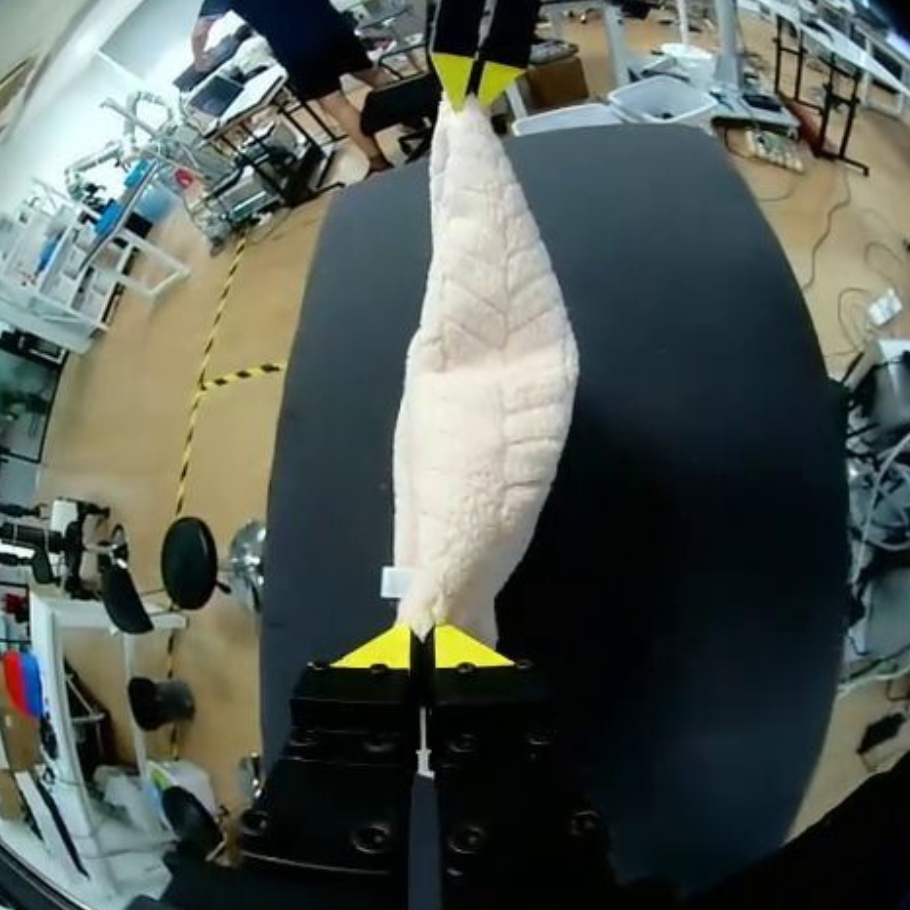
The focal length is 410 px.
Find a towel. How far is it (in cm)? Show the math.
Location: (483, 372)
Edges: (406, 361), (574, 383)
Size in pixels = sqrt((574 - 406)^2 + (383 - 361)^2) = 169 px
Actual size: about 6.0 cm
Depth = focal length * actual size / size in pixels = 410 * 6.0 / 169 = 14.6 cm
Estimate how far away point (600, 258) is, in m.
0.397
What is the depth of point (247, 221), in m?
2.027
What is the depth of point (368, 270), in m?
0.536
